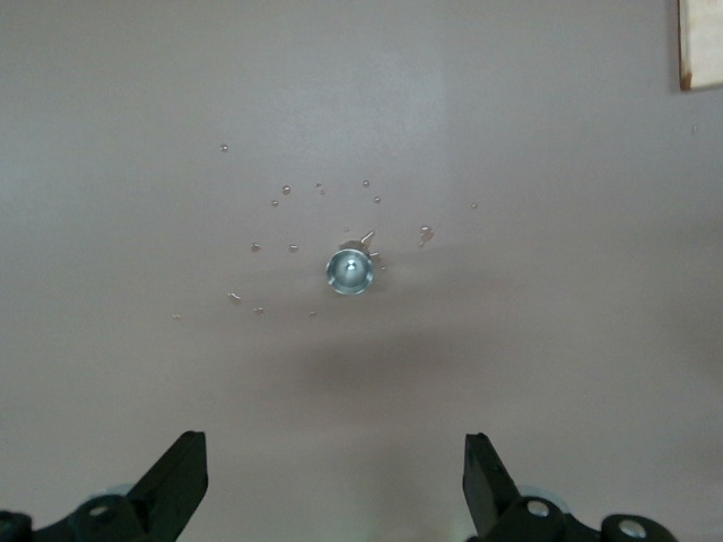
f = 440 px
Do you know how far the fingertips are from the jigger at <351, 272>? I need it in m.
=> 0.302
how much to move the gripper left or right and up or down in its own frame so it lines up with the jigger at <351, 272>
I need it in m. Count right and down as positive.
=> (-0.005, -0.039)
